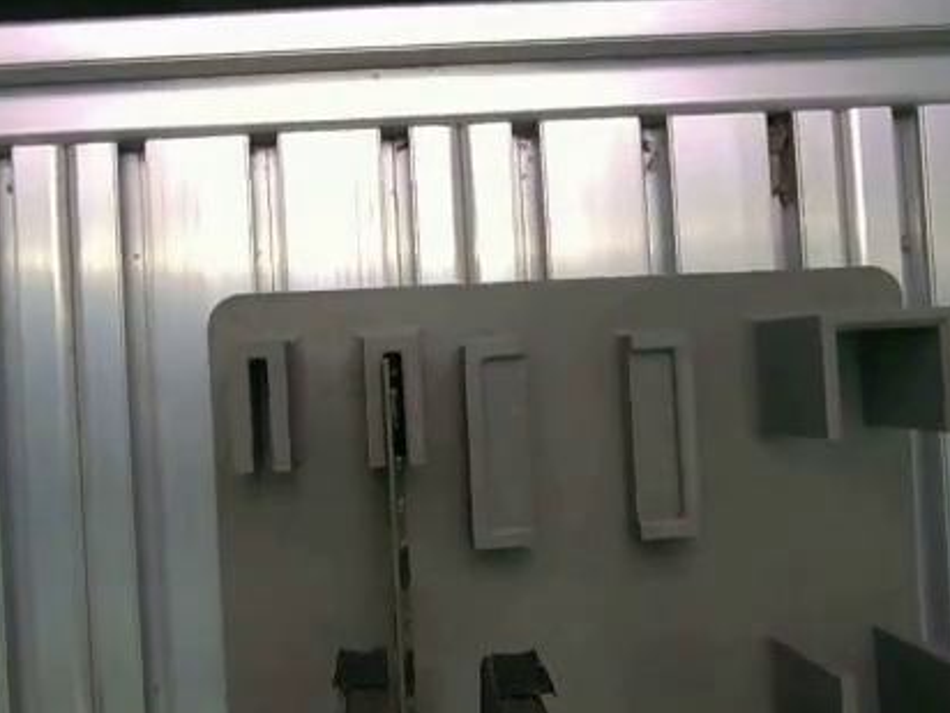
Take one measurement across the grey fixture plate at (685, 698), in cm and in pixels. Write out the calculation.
True size ~ 20.5 cm
Edge pixels: (224, 586), (913, 547)
Apparent size = sqrt((913 - 224)**2 + (586 - 547)**2) = 690 px
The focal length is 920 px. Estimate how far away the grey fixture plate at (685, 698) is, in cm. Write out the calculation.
Depth = focal length * true size / apparent size = 920 * 20.5 / 690 = 27.3 cm
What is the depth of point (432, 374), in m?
0.265
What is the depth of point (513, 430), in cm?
25.9
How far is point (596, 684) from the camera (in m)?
0.266
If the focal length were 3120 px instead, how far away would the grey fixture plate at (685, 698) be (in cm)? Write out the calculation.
Depth = focal length * true size / apparent size = 3120 * 20.5 / 690 = 92.7 cm
